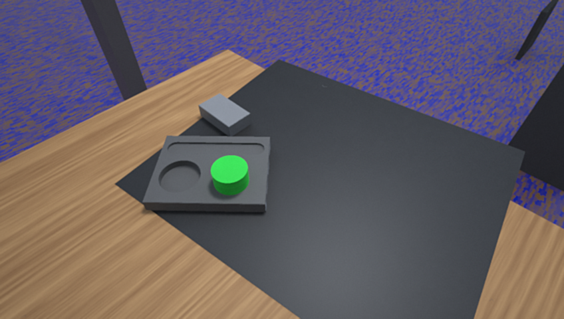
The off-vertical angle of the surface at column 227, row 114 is 90 deg.
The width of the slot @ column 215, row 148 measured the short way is 2 cm.
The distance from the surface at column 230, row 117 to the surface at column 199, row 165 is 8 cm.
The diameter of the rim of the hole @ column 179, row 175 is 4 cm.
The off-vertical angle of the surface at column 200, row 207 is 1 deg.
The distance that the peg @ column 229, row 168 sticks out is 2 cm.
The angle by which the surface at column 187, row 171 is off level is 0 deg.
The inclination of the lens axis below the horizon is 48 deg.
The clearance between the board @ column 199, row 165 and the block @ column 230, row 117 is 1 cm.
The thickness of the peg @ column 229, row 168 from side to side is 4 cm.
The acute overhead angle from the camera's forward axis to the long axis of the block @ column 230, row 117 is 46 deg.
